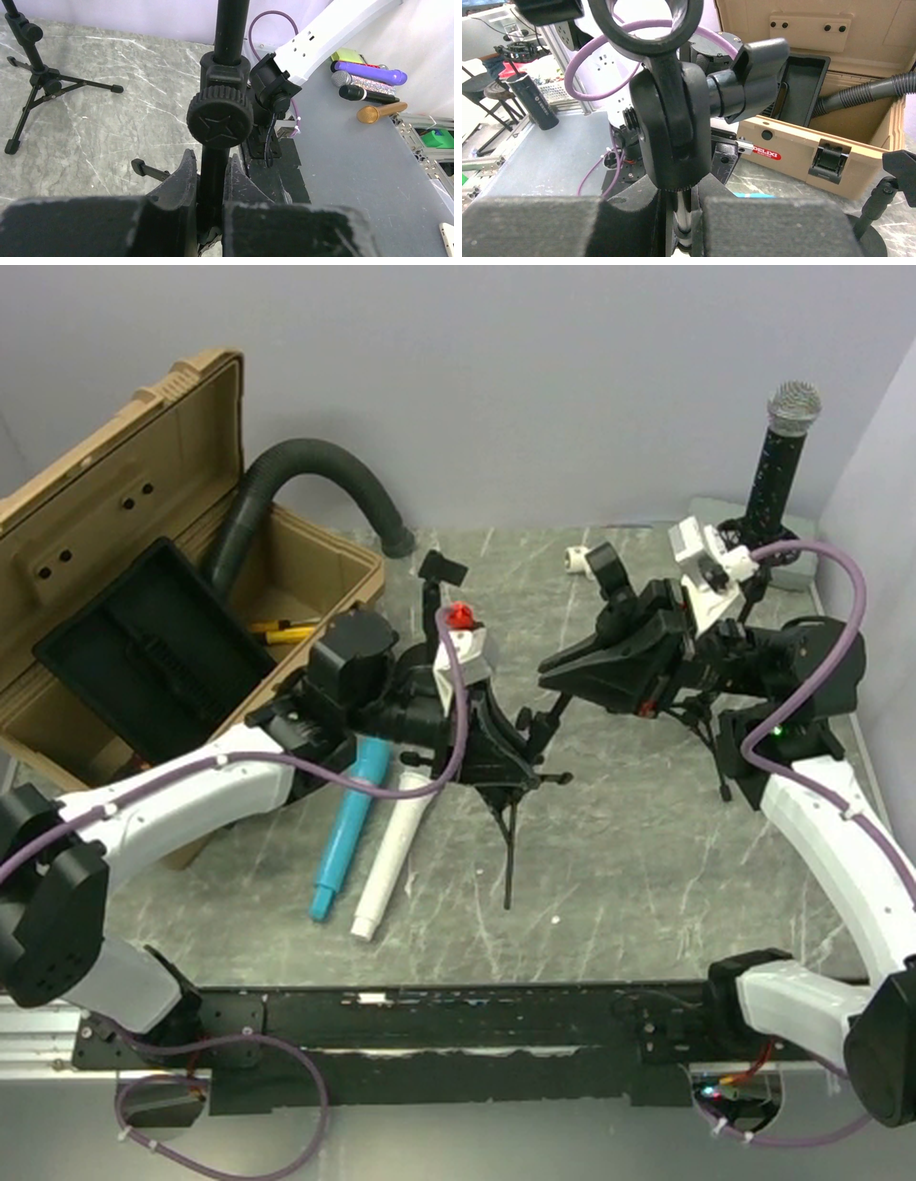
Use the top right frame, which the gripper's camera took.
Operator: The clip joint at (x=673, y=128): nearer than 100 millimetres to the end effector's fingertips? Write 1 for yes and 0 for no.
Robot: 1
